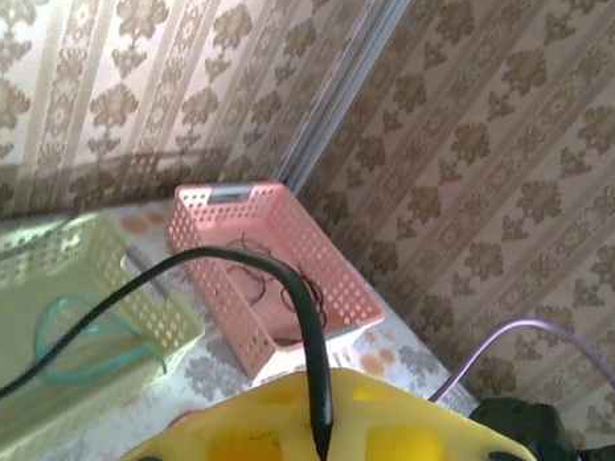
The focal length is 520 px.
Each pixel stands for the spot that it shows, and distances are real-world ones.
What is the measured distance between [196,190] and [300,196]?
365 mm

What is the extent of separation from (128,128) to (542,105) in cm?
59.9

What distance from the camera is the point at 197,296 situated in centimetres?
71.8

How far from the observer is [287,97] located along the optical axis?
35.41 inches

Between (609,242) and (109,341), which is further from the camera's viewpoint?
(609,242)

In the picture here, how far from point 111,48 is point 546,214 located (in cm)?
64.6

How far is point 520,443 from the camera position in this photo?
380 mm

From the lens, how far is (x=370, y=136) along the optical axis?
3.109 ft

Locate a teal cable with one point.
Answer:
(86,333)

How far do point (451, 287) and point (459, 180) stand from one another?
187mm

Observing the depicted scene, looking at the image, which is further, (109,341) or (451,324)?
(451,324)

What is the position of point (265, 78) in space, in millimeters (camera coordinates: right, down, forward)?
(-68, -247, 826)

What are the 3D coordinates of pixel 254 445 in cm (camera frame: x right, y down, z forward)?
(-0.7, 3.0, 7.4)

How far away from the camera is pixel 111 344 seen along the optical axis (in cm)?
60.2

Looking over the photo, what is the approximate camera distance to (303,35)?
31.86 inches

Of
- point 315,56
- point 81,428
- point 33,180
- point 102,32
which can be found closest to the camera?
point 81,428

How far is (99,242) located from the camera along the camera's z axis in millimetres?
640

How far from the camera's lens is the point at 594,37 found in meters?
0.684
